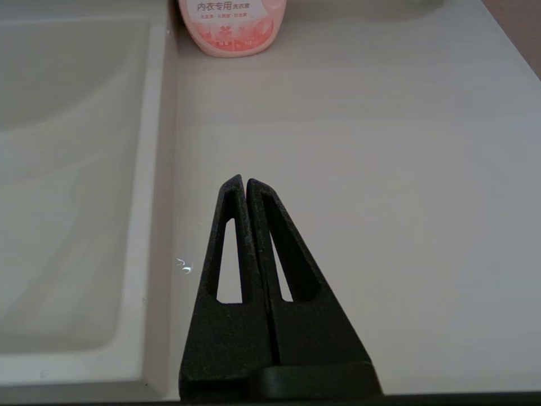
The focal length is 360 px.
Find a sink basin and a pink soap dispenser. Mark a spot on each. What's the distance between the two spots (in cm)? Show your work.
Sink basin: pixel (0, 170), depth ≈ 39.7 cm
Pink soap dispenser: pixel (228, 25), depth ≈ 36.5 cm
Gap across the image ≈ 28.9 cm
Depth gap = 39.7 − 36.5 = 3.2 cm
Straight-line distance = √(gap across the image² + depth gap²) = √(28.9² + 3.2²) = 29.1 cm
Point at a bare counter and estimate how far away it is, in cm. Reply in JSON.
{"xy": [395, 197], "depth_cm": 30.2}
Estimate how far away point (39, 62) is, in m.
0.38
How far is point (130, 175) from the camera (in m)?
0.28
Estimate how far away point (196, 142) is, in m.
0.34
